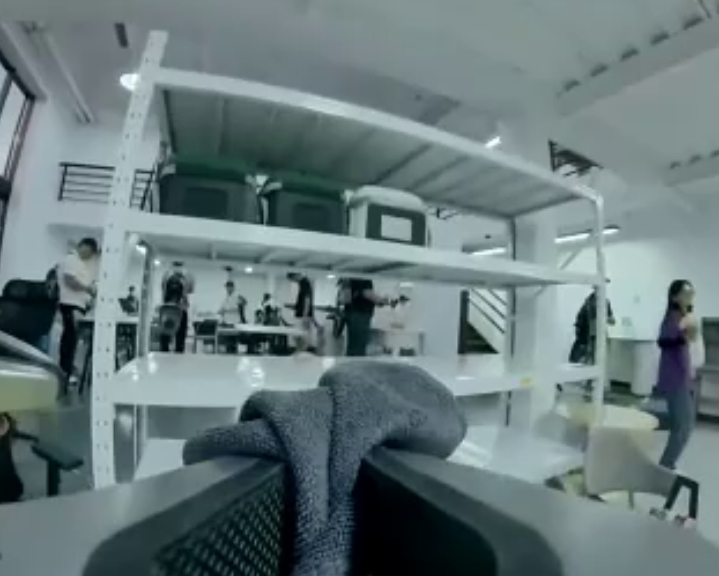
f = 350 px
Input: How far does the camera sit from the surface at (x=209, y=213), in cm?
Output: Roughly 94.0 centimeters.
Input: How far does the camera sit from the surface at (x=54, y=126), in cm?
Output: Roughly 486.5 centimeters.
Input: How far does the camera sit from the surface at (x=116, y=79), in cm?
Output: Roughly 466.5 centimeters.
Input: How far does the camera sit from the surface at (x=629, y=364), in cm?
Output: Roughly 393.7 centimeters.
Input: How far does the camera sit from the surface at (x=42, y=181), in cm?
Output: Roughly 482.7 centimeters.
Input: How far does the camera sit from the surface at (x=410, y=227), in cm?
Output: Roughly 123.9 centimeters.
